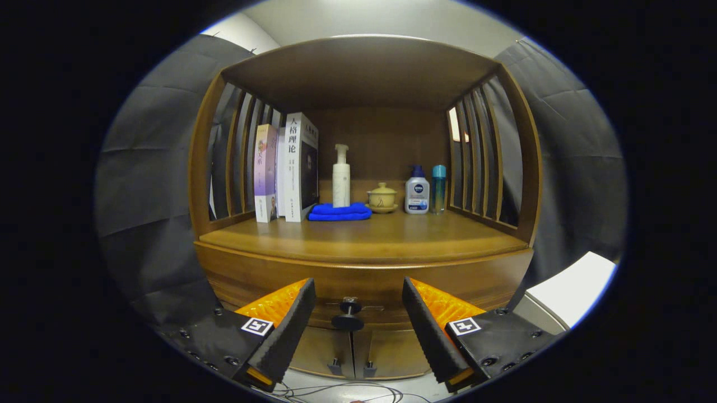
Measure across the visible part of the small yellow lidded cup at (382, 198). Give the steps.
True size ≈ 6.8 cm
Endpoints: (368, 198), (395, 198)
Size in the image = 395 − 368 = 27 px
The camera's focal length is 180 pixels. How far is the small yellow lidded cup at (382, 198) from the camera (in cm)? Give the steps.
Distance from the camera = focal length × true size / size in the image = 180 × 6.8 / 27 = 45.3 cm
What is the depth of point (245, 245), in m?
0.210
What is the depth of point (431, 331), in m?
0.073
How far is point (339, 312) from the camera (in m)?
0.188
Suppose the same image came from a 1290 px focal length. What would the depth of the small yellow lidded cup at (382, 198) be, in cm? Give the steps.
Distance from the camera = focal length × true size / size in the image = 1290 × 6.8 / 27 = 324.9 cm
